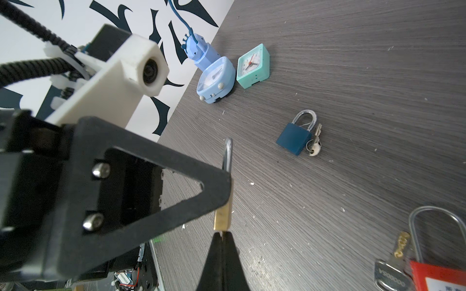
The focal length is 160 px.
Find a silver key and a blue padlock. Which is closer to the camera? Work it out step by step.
Silver key: pixel (390, 278), depth ~ 14.1 cm
Blue padlock: pixel (295, 136), depth ~ 22.9 cm
Compare the depths: 14.1 < 22.9
Closer: silver key
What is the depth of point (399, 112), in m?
0.17
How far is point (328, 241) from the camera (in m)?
0.18
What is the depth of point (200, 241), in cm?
29.6
